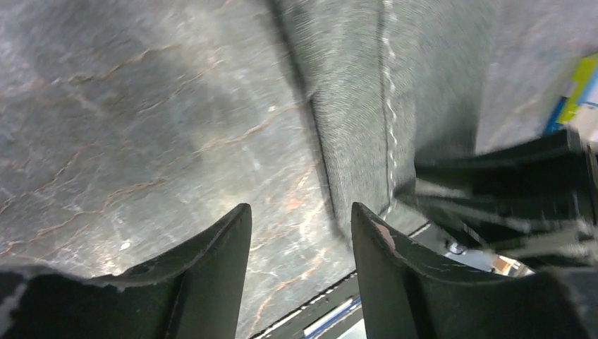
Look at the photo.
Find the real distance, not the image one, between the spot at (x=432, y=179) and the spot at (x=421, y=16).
5.4 in
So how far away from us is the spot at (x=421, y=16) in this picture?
7.7 in
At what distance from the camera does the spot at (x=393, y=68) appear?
7.6 in
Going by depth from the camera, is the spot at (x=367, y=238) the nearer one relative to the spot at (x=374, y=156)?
yes
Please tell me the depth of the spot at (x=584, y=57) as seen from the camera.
17.2 in
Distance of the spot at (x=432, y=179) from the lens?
10.6 in
